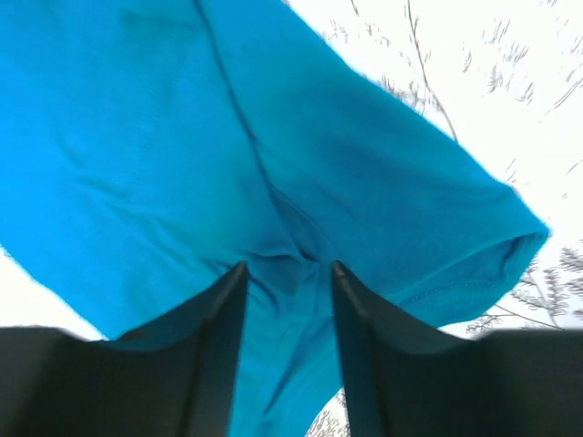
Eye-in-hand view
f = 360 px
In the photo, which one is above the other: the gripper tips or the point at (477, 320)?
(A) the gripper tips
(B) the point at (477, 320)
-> (A)
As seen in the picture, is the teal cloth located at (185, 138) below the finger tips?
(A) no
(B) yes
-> (A)
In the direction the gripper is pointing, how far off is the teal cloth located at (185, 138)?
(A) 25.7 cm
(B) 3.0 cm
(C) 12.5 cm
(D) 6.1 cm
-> (D)
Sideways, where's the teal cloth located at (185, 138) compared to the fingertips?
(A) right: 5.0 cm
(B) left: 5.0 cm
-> (B)
